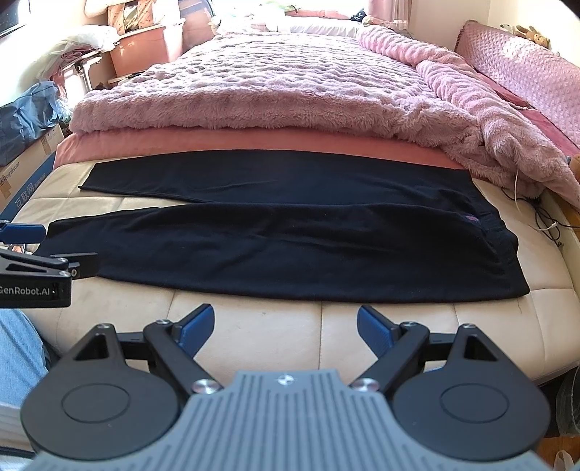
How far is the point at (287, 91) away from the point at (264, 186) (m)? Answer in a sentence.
Measured point to point, the point at (287, 91) and the point at (264, 186) are 0.245 m apart.
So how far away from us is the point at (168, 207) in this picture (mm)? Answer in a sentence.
From the lens, the point at (168, 207) is about 444 mm away.
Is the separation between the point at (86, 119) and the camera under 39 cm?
No.
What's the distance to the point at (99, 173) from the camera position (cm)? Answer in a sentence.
The point at (99, 173) is at a depth of 55.6 cm.
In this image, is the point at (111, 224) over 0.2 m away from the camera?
Yes.
